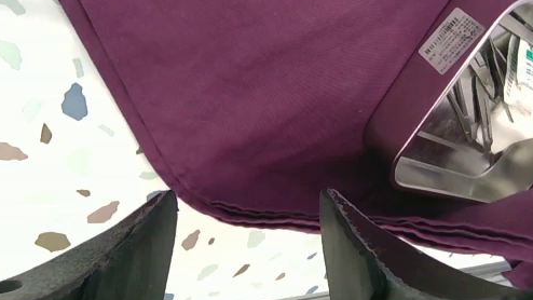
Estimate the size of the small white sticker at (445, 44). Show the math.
Actual size ≈ 3.8 cm
Opposite edges: (430, 62), (471, 17)
Apparent size = √((471 - 430)² + (62 - 17)²) = 61 px
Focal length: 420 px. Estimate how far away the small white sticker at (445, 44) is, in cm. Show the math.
Depth = focal length · actual size / apparent size = 420 · 3.8 / 61 = 26.2 cm
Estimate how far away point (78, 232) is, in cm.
26.2
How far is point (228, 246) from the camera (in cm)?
33.7
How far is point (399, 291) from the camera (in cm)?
6.5
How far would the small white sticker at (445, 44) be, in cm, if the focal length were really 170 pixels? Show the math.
Depth = focal length · actual size / apparent size = 170 · 3.8 / 61 = 10.6 cm
